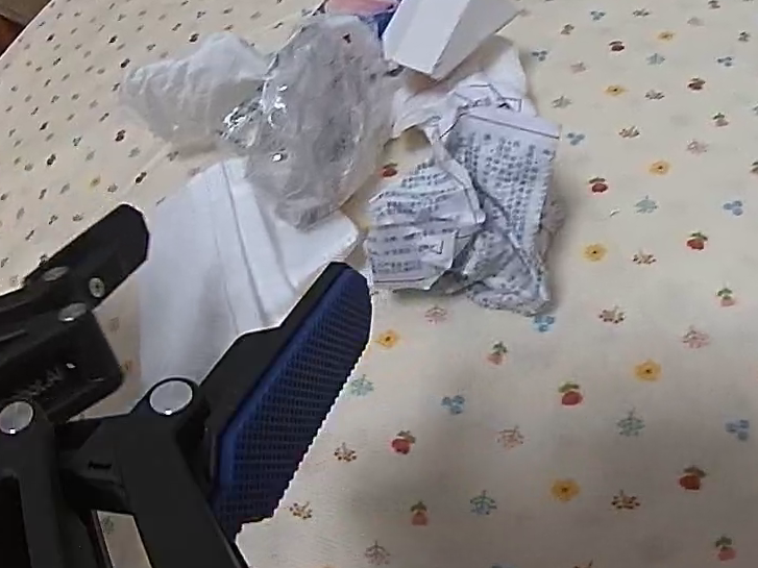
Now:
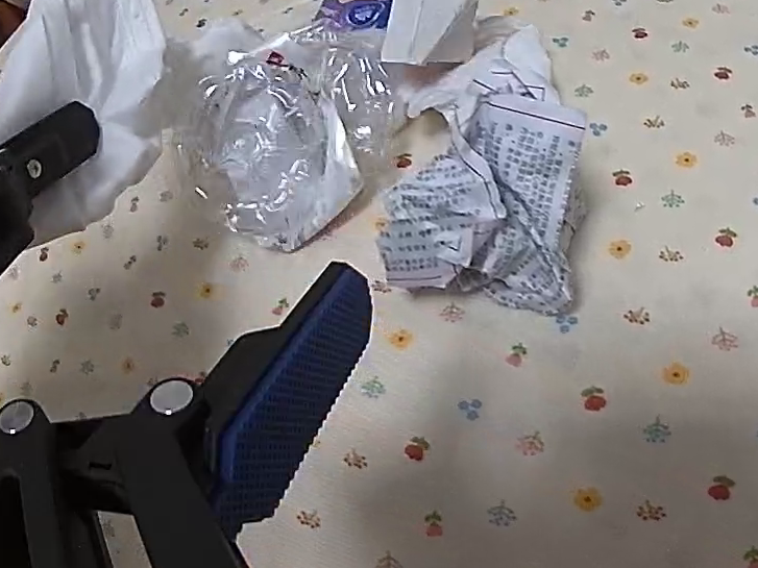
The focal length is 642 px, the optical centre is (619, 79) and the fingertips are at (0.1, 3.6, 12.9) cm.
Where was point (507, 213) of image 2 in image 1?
[486, 218]
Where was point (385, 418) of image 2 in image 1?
[373, 414]
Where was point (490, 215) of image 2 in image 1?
[470, 220]
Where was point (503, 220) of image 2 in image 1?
[482, 225]
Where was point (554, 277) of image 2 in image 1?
[531, 279]
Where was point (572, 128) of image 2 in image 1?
[547, 138]
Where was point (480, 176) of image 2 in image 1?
[460, 183]
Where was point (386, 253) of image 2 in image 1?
[373, 257]
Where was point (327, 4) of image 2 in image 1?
[316, 20]
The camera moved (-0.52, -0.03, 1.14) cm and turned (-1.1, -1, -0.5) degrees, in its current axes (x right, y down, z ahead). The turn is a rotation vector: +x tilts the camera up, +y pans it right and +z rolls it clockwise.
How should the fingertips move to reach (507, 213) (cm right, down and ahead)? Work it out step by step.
Match in image 1: (486, 218)
Lens distortion: too large to triangulate
Depth ≈ 17.7 cm
Right of the camera ≈ -3.2 cm
Down from the camera ≈ 3.8 cm
Offset = (right, down, depth) - fingertips = (-3.2, 3.8, 17.7) - (0.1, 3.6, 12.9) = (-3.3, 0.2, 4.8) cm
Would closing now pinch that exact spot? no
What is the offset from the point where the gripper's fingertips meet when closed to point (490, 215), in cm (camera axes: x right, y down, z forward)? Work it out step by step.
Match in image 1: (470, 220)
Lens distortion: too large to triangulate
Depth ≈ 17.8 cm
Right of the camera ≈ -3.7 cm
Down from the camera ≈ 3.9 cm
Offset = (right, down, depth) - fingertips = (-3.7, 3.9, 17.8) - (0.1, 3.6, 12.9) = (-3.8, 0.3, 4.9) cm
Would closing now pinch that exact spot? no
